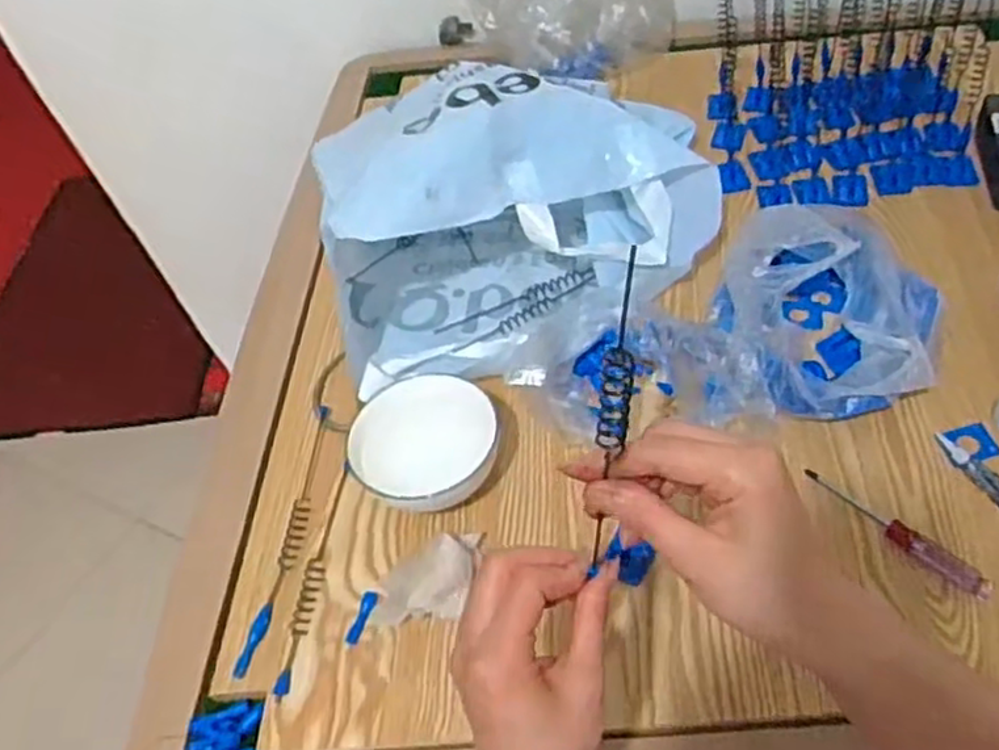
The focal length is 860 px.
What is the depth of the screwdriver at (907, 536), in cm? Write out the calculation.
Opposite edges: (803, 473), (991, 594)
Actual span across the view ~ 16.1 cm
Span in the image = sqrt((991 - 803)**2 + (594 - 473)**2) = 224 px
Distance from the camera = focal length * actual span / span in the image = 860 * 16.1 / 224 = 61.8 cm
